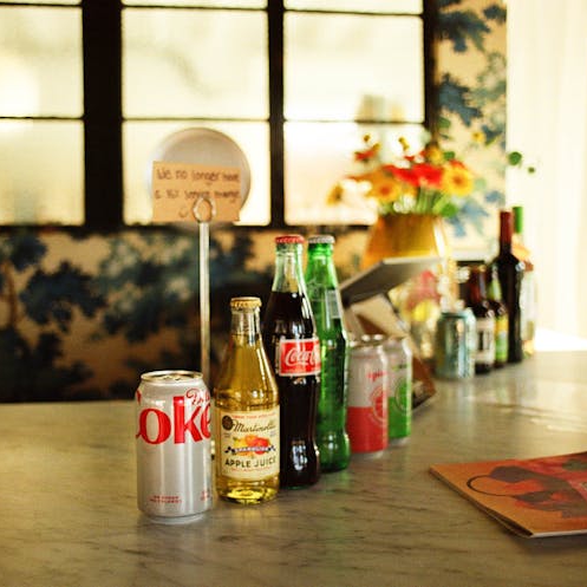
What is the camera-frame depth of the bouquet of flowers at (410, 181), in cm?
181.3
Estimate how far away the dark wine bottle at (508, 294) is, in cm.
171.9
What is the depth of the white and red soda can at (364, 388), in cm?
93.3
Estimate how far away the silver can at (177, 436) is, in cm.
71.6
